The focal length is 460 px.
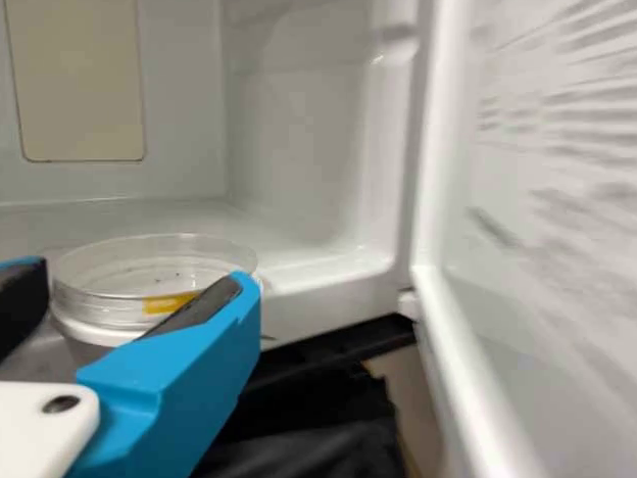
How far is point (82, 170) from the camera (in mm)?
418

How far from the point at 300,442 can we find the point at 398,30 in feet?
0.779

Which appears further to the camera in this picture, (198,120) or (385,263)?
(198,120)

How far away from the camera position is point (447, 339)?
0.182 m

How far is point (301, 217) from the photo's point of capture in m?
0.374

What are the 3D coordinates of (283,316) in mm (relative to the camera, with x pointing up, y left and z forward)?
(-42, 19, 252)

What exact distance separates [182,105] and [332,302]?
0.943 feet

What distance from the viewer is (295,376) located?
0.255 meters

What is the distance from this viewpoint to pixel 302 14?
0.348 metres

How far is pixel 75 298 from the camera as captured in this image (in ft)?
0.611

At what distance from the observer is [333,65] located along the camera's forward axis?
0.323 meters

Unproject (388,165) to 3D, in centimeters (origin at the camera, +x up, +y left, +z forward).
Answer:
(4.6, -4.4, 28.8)

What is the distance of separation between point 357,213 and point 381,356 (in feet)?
0.315

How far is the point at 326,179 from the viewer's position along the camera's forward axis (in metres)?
0.343

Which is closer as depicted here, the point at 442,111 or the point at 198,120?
the point at 442,111

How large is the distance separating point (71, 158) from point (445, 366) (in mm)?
378

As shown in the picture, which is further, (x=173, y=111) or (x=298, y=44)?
(x=173, y=111)

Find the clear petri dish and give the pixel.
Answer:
(149,275)
